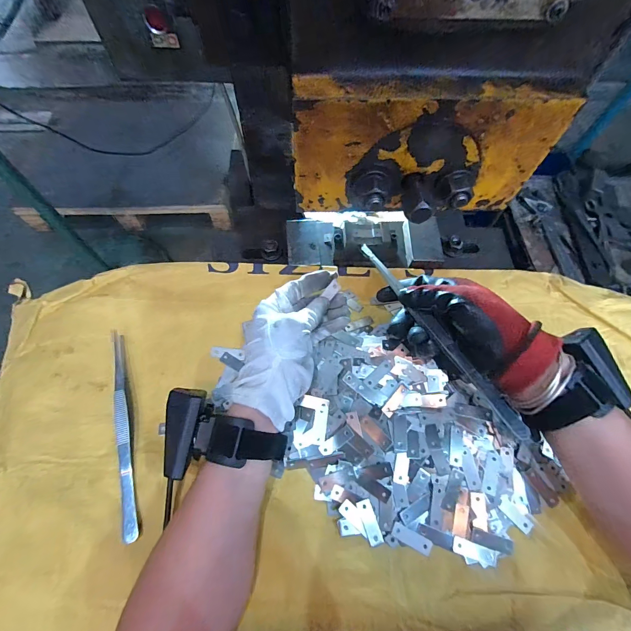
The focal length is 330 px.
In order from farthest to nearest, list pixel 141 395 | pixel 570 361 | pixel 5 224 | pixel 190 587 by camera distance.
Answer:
pixel 5 224 → pixel 141 395 → pixel 570 361 → pixel 190 587

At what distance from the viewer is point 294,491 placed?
30.0cm

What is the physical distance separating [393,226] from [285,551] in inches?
15.18

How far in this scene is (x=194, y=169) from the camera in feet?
3.94

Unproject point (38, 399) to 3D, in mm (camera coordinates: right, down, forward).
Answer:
(-262, 79, 309)

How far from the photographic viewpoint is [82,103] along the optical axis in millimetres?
1287

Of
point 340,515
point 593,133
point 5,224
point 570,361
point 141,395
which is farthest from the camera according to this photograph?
point 5,224

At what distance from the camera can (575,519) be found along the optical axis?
0.958 feet

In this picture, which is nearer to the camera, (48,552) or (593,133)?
(48,552)

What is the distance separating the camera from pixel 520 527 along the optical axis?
0.950ft

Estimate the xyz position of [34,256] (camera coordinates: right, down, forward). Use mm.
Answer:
(-1097, -230, 1280)

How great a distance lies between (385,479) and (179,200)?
47.84 inches

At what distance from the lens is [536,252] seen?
70.2cm

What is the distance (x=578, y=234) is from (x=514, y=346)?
2.126ft

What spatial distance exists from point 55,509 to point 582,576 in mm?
447

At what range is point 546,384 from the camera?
0.26 m

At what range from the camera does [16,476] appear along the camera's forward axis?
28.5cm

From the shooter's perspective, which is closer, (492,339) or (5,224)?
(492,339)

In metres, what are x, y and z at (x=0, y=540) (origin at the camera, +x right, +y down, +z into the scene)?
(-0.260, 0.185, 0.270)

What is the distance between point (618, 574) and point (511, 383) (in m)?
0.18

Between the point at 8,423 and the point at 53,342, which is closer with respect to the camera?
the point at 8,423

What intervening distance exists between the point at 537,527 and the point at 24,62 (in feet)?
6.14

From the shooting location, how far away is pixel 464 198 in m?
0.23
